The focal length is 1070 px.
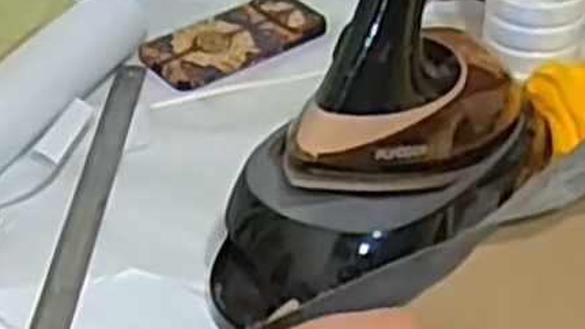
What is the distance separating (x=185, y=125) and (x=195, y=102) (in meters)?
0.030

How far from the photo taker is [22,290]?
2.338 feet

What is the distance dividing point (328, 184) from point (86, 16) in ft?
1.159

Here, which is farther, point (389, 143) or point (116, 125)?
point (116, 125)

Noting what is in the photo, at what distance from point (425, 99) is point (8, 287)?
0.303 m

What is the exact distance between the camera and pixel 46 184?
31.16 inches

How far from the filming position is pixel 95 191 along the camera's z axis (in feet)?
2.592

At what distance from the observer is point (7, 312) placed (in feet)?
2.270

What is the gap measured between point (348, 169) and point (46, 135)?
307 mm

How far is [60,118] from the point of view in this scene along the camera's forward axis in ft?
2.736

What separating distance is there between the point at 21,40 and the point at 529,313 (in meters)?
0.595

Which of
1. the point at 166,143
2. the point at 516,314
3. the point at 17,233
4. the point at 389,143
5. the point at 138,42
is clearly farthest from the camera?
the point at 138,42

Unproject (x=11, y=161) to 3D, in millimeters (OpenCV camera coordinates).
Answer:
(-212, -3, 798)

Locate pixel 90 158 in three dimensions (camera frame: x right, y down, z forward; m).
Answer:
(-0.156, -0.005, 0.820)

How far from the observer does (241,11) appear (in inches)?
38.60

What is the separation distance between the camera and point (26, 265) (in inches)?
28.74

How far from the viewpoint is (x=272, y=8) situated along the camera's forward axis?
3.228ft

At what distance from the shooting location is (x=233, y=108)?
0.880 m

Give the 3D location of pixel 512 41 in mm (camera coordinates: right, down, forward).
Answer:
(170, -96, 848)

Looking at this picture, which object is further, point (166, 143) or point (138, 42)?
point (138, 42)

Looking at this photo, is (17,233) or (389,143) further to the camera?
(17,233)

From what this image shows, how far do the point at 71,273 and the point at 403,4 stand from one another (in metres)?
0.289

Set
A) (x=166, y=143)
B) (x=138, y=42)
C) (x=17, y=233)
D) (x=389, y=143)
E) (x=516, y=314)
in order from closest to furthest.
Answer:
(x=516, y=314), (x=389, y=143), (x=17, y=233), (x=166, y=143), (x=138, y=42)
